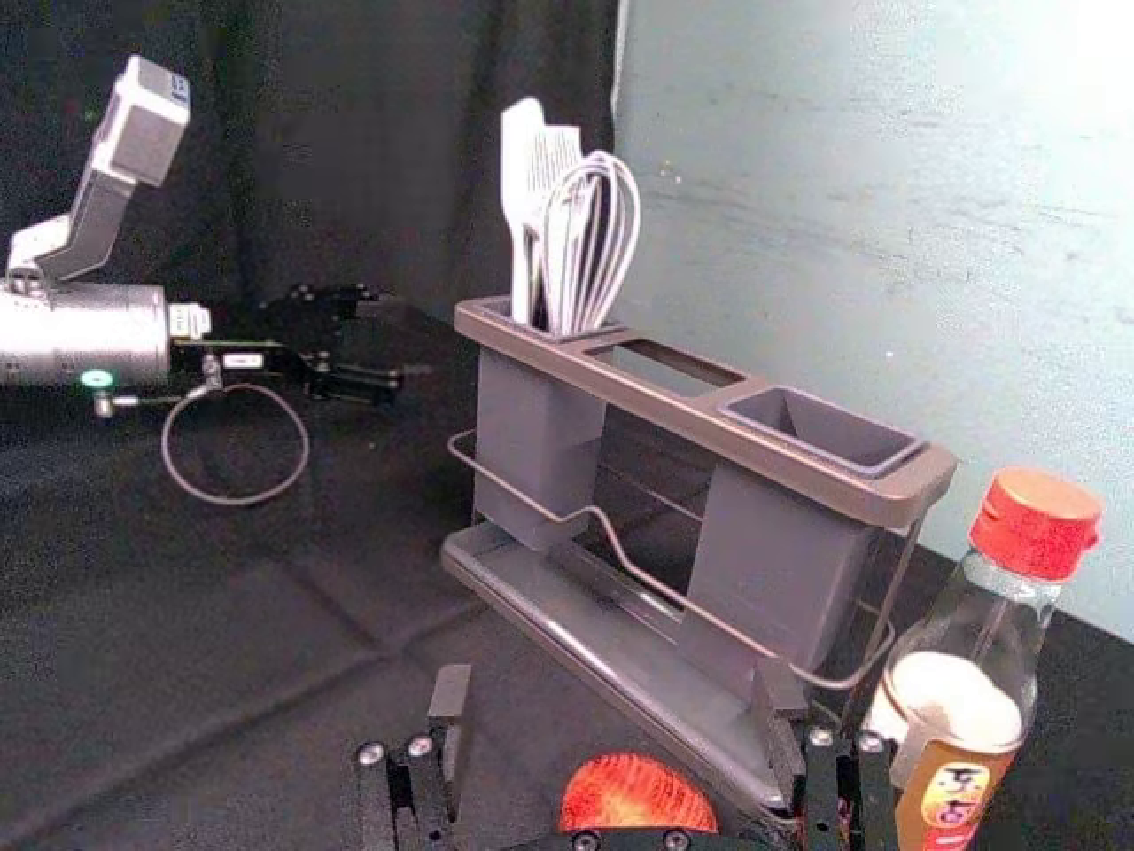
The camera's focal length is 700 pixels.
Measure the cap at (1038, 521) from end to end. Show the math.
True span ≈ 3.3 cm
Opposite edges: (1017, 573), (1057, 478)
Span in the image = sqrt((1057 - 1017)^2 + (573 - 478)^2) = 103 px
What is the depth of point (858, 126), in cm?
73.4
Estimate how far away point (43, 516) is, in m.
0.435
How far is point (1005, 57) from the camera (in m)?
0.629
